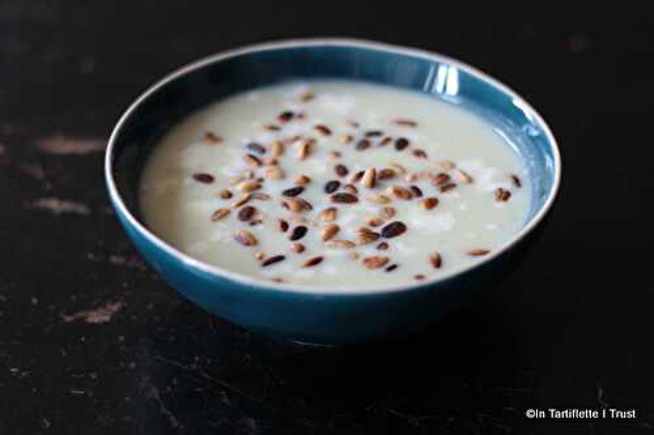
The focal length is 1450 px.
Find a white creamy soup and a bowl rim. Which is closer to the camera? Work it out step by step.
White creamy soup: at (336, 186), depth ≈ 51.5 cm
Bowl rim: at (325, 289), depth ≈ 43.7 cm
Comparison: 43.7 < 51.5
Closer to the camera: bowl rim
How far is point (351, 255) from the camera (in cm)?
47.9
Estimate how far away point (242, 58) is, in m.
0.567
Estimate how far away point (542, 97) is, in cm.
66.1
